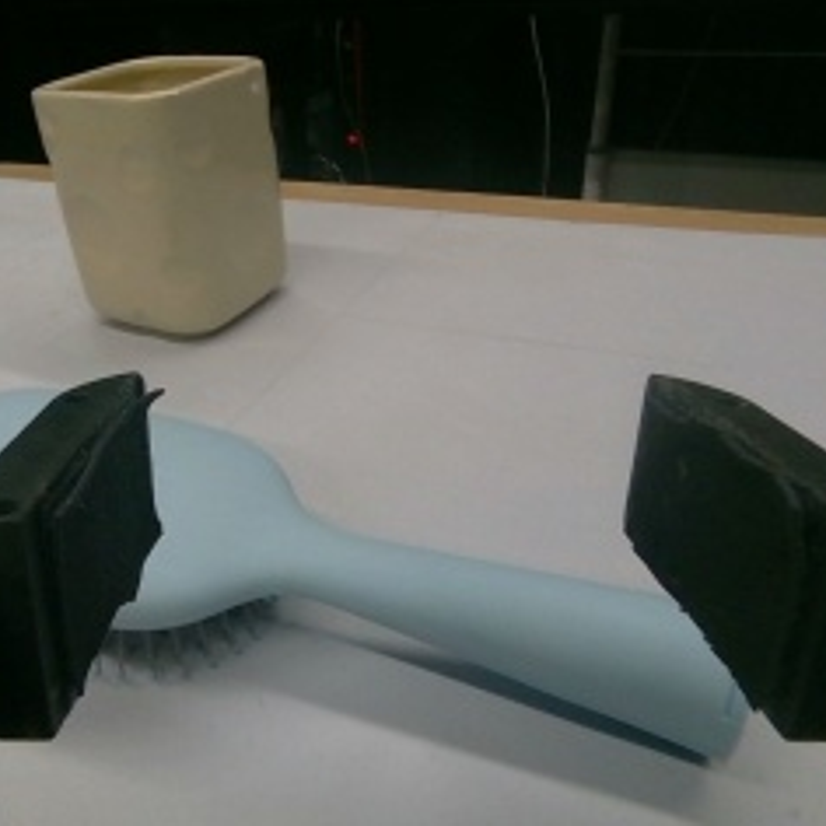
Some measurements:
Passing an item from the spot of the hairbrush at (362, 572) to the spot of the cup at (166, 194), which image direction does it move: right or left?
left
If I want a cropped picture showing the hairbrush at (362, 572) without the cup at (166, 194), should I cut from the left or right side?
left
If I tell someone to run a cable straight from the camera to one object, which needs more cable, the cup at (166, 194) or the hairbrush at (362, 572)?
the cup
